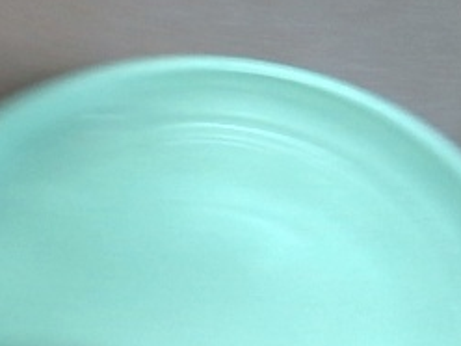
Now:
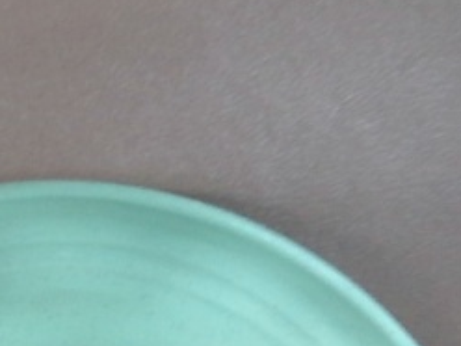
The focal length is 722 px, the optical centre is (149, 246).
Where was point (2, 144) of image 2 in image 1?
[218, 19]
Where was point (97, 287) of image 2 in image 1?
[270, 162]
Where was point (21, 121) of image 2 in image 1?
[239, 4]
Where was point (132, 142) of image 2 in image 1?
[329, 45]
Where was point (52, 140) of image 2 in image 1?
[262, 27]
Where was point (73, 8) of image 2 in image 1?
out of view
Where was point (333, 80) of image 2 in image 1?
out of view
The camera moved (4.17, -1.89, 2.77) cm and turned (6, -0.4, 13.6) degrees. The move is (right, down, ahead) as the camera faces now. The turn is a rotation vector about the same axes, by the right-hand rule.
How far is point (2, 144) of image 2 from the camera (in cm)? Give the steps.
In image 1: (218, 19)
Lens distortion: small
With the camera's turn undone = (218, 19) rotated by (-6, 0.4, -13.6) degrees = (176, 89)
Shift in x = 176 − 2 = 174 px
Pixels from centre = 176 − 149 = 27 px
Depth = (focal length × move right − pixels from centre × move ahead) / shift = (722 × 4.17 − 27 × 2.77) / 174 = (3010.74 − 74.79) / 174 = 2935.95 / 174 = 16.9 cm
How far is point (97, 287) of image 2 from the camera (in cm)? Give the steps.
In image 1: (270, 162)
Lens distortion: small
With the camera's turn undone = (270, 162) rotated by (-6, 0.4, -13.6) degrees = (260, 211)
Shift in x = 260 − 97 = 163 px
Pixels from centre = 260 − 149 = 111 px
Depth = (focal length × move right − pixels from centre × move ahead) / shift = (722 × 4.17 − 111 × 2.77) / 163 = (3010.74 − 307.47) / 163 = 2703.27 / 163 = 16.6 cm
